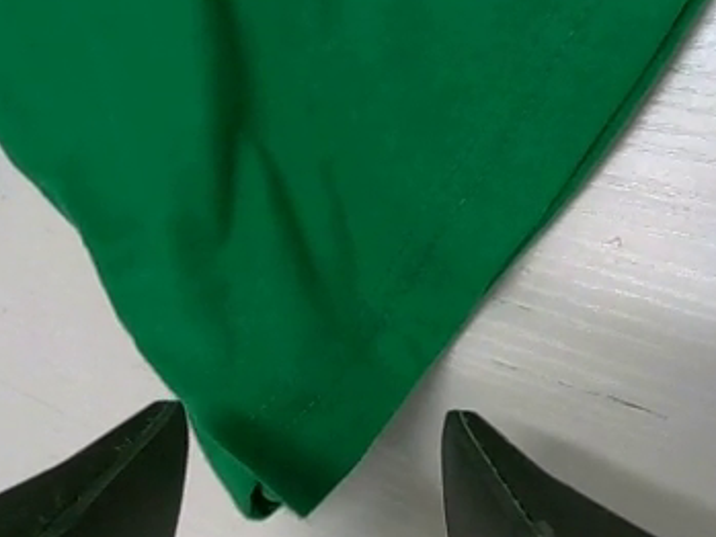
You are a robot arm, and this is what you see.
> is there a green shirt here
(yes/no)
yes
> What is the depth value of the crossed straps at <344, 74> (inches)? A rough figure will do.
no crossed straps visible
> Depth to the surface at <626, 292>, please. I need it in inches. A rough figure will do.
approx. 7 inches
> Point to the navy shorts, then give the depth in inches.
not in the image
